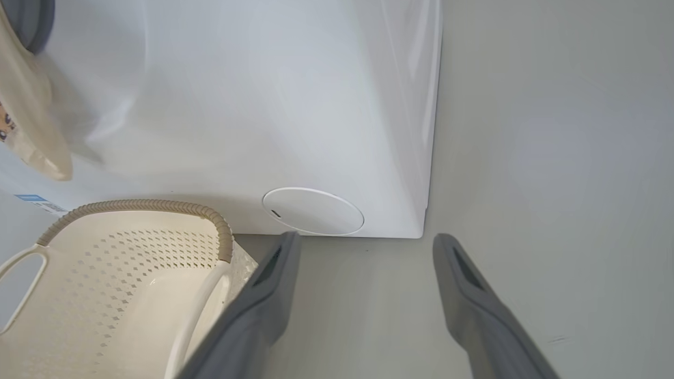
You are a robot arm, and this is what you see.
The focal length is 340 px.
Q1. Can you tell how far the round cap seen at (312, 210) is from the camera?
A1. 361 millimeters

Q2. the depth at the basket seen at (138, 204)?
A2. 388 millimeters

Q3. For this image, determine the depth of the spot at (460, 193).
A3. 397 millimeters

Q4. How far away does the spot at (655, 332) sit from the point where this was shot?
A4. 263 millimeters

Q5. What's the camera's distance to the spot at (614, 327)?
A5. 276 millimeters

